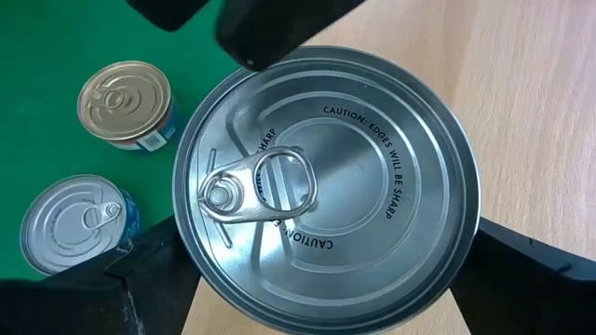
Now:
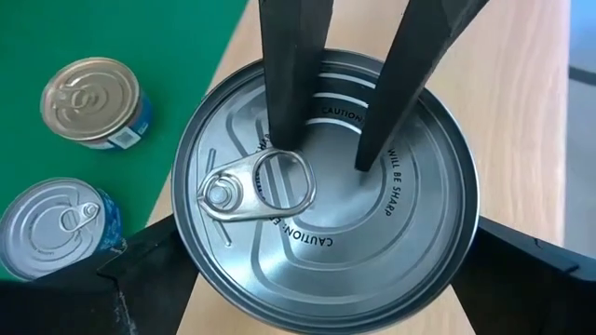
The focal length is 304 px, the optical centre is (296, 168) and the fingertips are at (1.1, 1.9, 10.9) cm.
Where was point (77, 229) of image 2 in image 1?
[98, 227]
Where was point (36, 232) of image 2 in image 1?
[59, 226]
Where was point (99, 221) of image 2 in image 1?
[119, 221]
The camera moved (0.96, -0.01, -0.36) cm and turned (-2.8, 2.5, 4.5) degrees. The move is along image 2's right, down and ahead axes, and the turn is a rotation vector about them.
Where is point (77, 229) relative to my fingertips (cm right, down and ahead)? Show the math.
In image 1: (98, 227)
Lens distortion: small
With the camera's turn undone = (98, 227) rotated by (2.8, -2.5, -4.5) degrees = (85, 229)
Disparity in x = 85 − 77 = 8 px, too small to triangulate
Estimated depth ≈ 25.0 cm
Right of the camera ≈ -18.3 cm
Down from the camera ≈ 5.1 cm
From the fingertips = (right, down, depth) − fingertips = (-18.3, 5.1, 25.0) − (1.1, 1.9, 10.9) = (-19.4, 3.2, 14.1) cm
Between the fingers? no
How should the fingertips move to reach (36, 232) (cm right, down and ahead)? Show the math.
In image 1: (59, 226)
Lens distortion: small
With the camera's turn undone = (59, 226) rotated by (2.8, -2.5, -4.5) degrees = (44, 232)
Disparity in x = 44 − 36 = 8 px, too small to triangulate
Estimated depth ≈ 24.8 cm
Right of the camera ≈ -21.5 cm
Down from the camera ≈ 5.3 cm
From the fingertips = (right, down, depth) − fingertips = (-21.5, 5.3, 24.8) − (1.1, 1.9, 10.9) = (-22.6, 3.4, 13.9) cm
Between the fingers? no
